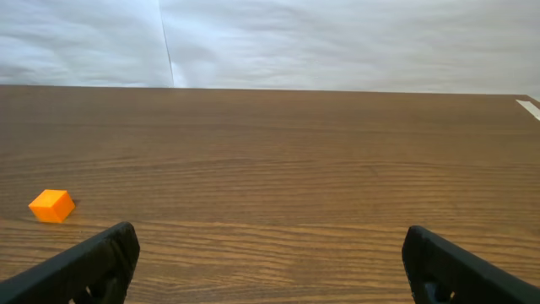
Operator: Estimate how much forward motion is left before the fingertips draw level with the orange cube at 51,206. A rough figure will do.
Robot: About 13 cm.
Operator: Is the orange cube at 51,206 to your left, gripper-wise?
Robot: Yes.
